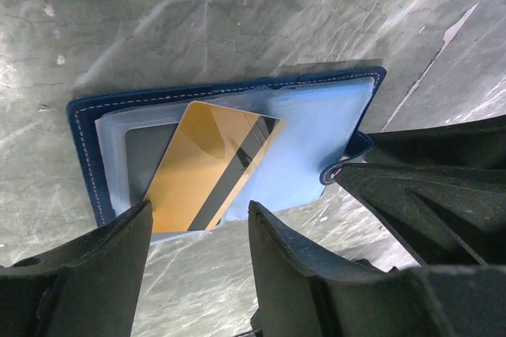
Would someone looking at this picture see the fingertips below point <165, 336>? no
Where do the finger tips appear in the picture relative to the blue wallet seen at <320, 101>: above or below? below
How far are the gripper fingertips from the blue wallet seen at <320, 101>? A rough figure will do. 0.08 meters
